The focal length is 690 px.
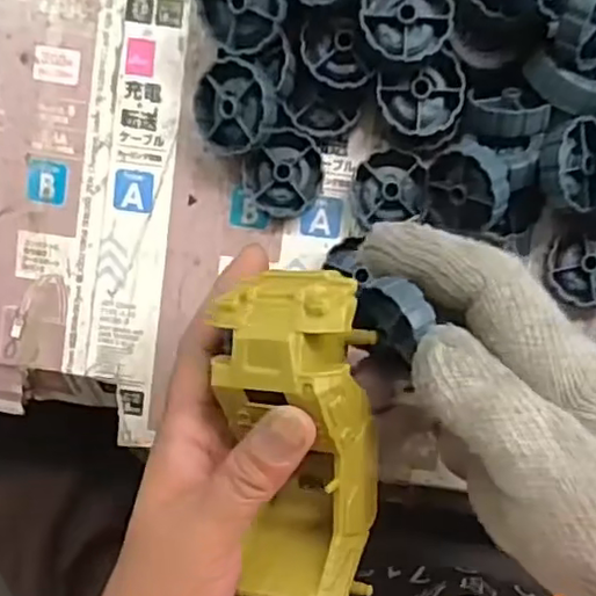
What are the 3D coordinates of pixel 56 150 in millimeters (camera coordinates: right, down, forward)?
(-121, -68, 376)

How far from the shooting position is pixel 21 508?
0.46 metres

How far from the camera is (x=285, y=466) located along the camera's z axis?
24.8cm

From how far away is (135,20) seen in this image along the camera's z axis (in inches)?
14.93

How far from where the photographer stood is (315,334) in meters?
0.25

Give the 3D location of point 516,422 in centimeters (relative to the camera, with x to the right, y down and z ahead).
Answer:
(7.5, 4.4, 23.5)

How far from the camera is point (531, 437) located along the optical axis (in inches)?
9.11

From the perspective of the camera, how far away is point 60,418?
46.1cm

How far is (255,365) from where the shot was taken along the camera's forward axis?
253mm

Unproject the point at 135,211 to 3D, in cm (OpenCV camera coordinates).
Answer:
(-8.3, -3.9, 37.2)

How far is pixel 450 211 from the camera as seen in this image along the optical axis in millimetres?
347

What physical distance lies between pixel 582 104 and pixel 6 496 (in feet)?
1.36

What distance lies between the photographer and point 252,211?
36.9cm
